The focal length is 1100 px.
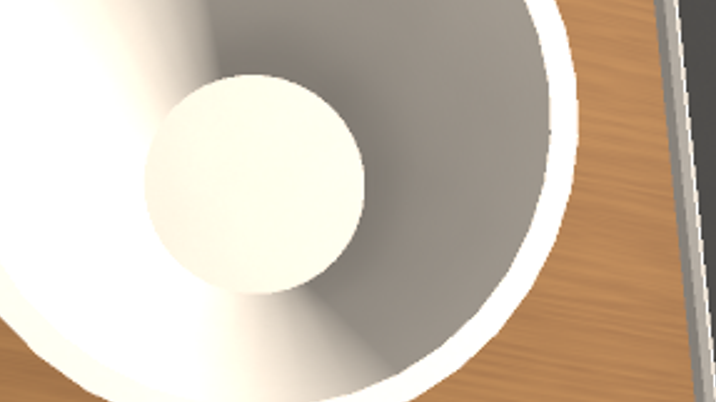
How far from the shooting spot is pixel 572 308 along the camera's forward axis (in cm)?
21.1

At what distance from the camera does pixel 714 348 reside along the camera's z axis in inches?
8.07

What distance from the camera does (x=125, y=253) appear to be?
0.166 metres

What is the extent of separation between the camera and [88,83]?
0.505ft

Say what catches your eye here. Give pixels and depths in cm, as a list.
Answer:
- cup (250,123): 20.3 cm

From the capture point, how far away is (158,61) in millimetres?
175
